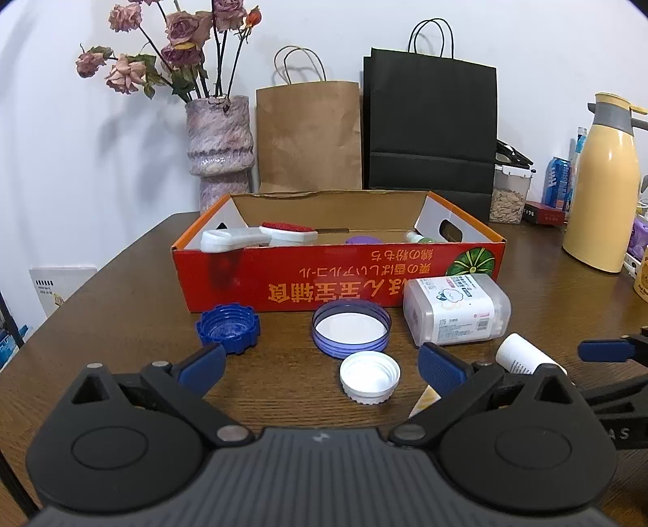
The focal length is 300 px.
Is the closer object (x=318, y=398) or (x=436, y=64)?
(x=318, y=398)

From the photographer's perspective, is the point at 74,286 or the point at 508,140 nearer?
the point at 508,140

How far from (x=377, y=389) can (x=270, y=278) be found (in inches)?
5.40

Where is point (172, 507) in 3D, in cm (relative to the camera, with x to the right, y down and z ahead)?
(-2.5, 3.9, 3.4)

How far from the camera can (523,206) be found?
544mm

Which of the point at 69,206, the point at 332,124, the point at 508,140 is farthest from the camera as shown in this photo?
the point at 69,206

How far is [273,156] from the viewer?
560 millimetres

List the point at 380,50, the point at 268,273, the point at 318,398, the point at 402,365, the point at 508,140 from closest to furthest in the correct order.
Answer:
the point at 318,398 → the point at 402,365 → the point at 268,273 → the point at 380,50 → the point at 508,140

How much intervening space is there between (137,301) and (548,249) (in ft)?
2.115

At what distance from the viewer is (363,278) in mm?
274

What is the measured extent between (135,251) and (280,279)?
330mm

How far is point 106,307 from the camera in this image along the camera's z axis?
0.959 feet

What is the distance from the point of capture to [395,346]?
242 millimetres

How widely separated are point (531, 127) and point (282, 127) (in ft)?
1.957

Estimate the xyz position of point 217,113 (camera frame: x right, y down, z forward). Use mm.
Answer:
(-183, -276, 457)

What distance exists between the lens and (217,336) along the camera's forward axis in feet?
0.744

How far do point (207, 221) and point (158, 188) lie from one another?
0.418m

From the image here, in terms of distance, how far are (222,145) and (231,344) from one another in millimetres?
395

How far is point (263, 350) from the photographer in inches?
9.46

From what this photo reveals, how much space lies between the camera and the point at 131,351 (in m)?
0.230

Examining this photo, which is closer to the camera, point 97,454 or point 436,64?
point 97,454

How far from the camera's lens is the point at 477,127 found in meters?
0.466

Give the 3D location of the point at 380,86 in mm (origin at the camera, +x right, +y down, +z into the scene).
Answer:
(102, -322, 451)
